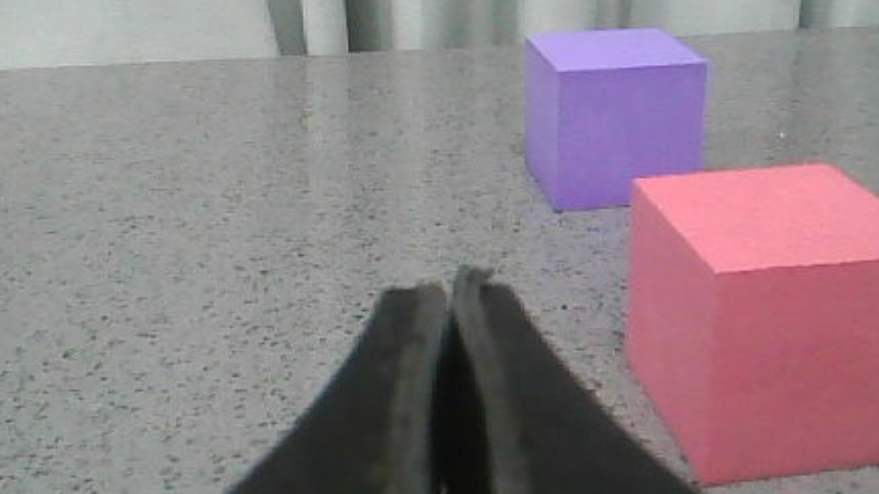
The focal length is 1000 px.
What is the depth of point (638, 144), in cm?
40.2
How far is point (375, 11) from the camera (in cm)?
67.2
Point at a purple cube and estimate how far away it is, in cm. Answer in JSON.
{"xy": [613, 97], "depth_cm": 39.4}
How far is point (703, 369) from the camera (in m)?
0.245
